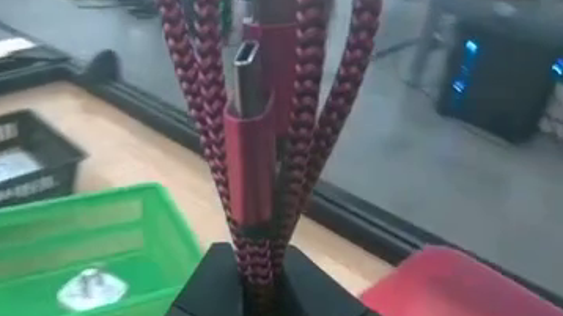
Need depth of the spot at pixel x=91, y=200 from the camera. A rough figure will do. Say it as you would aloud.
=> three hundred fifty-one millimetres
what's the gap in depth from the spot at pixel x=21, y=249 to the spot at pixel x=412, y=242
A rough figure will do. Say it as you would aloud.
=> ninety-eight millimetres
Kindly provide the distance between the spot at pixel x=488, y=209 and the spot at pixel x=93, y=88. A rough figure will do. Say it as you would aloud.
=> one thousand eight hundred sixty-eight millimetres
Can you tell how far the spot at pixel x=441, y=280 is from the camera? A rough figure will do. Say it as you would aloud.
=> three hundred thirty millimetres
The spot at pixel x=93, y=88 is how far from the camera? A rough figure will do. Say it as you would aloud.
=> six hundred twenty-four millimetres
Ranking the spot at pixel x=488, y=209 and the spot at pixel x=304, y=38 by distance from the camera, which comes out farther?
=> the spot at pixel x=488, y=209
